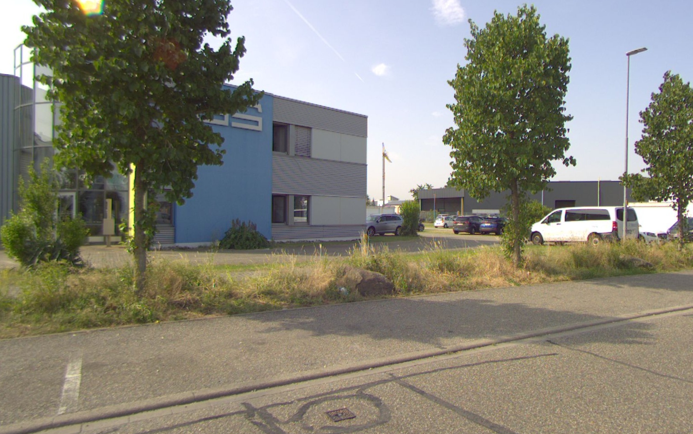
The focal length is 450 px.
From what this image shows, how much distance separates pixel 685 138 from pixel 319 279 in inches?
510

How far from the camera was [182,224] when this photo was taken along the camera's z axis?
1847cm

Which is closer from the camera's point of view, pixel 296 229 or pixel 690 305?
pixel 690 305

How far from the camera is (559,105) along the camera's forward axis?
10101mm

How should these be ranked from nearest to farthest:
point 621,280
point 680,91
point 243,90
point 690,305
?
1. point 243,90
2. point 690,305
3. point 621,280
4. point 680,91

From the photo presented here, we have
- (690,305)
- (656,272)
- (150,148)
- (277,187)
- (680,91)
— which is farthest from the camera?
(277,187)

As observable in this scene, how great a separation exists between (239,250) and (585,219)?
15.4m

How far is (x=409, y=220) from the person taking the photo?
29901mm

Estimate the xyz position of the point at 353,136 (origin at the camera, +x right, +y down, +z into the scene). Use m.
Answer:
(0.39, -4.33, 25.15)

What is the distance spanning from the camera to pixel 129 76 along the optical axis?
20.0 feet

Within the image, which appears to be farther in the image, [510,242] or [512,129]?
[512,129]

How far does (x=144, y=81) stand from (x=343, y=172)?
61.2 feet

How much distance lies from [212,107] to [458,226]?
108ft

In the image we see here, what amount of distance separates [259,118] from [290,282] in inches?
550

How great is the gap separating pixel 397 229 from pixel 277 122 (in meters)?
11.7

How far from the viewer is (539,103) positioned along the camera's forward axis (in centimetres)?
944

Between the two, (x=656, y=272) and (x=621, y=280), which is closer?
(x=621, y=280)

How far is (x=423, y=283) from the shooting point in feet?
28.0

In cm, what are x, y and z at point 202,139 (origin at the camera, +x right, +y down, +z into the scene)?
(-229, -119, 719)

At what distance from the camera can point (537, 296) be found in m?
7.85

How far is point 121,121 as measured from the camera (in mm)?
6360

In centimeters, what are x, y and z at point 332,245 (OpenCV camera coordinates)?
(-57, 117, 1915)

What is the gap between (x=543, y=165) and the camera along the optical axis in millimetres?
10211
